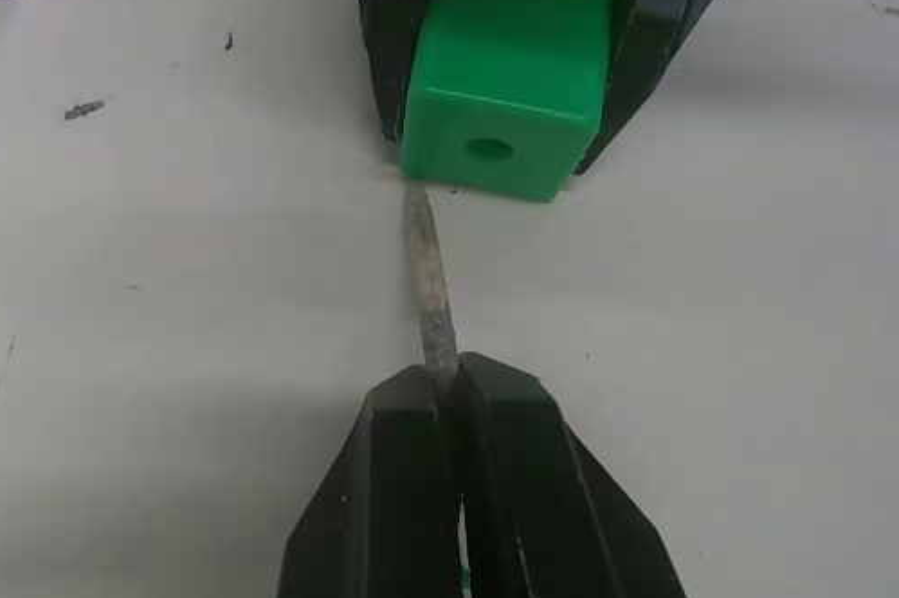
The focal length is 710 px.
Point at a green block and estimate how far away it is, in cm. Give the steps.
Pixel: (508, 78)
Edges: (417, 52), (603, 86)
Size in the image = √((603 - 417)² + (86 - 52)²) = 189 px
Actual size ≈ 2.7 cm
Depth = focal length · actual size / size in the image = 710 · 2.7 / 189 = 10.1 cm
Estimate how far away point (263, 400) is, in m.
0.112
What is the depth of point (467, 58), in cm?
10.2
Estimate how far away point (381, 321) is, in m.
0.115
